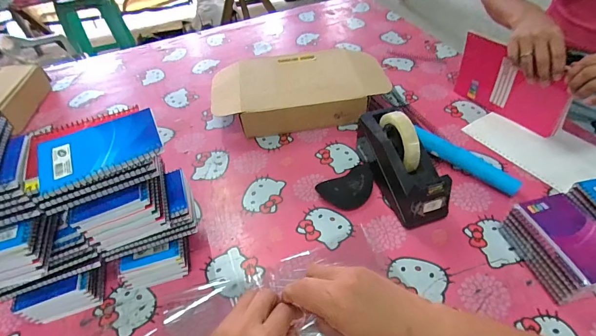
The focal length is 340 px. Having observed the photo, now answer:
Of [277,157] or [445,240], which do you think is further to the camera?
[277,157]

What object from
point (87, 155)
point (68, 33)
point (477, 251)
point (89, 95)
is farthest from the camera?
point (68, 33)

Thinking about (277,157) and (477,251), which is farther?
(277,157)

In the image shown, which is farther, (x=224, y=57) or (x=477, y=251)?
(x=224, y=57)

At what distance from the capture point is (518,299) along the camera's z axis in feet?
1.517

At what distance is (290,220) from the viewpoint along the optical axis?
1.907 ft

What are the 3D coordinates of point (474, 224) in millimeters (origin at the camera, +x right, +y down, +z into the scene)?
(287, 92, 551)

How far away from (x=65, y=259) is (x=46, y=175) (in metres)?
0.136

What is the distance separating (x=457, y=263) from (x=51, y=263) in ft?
1.811

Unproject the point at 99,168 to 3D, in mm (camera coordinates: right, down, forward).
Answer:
(-217, 1, 370)

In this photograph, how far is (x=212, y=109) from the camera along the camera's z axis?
2.316 feet

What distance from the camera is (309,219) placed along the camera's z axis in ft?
1.905

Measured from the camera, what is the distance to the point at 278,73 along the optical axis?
76.7 centimetres

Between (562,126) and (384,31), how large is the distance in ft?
1.838

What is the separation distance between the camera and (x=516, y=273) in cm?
48.9

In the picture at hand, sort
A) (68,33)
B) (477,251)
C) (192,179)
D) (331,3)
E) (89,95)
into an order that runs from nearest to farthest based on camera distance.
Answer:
1. (477,251)
2. (192,179)
3. (89,95)
4. (331,3)
5. (68,33)

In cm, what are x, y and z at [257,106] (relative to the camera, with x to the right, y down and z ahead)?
(-8.2, -12.3, 68.3)

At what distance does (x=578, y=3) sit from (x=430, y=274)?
662mm

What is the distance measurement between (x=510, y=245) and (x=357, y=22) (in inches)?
31.94

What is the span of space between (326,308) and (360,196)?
1.085 feet

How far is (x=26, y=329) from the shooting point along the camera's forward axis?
1.577ft

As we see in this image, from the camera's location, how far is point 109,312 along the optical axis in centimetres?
49.1

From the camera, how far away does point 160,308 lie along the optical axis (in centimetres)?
49.2
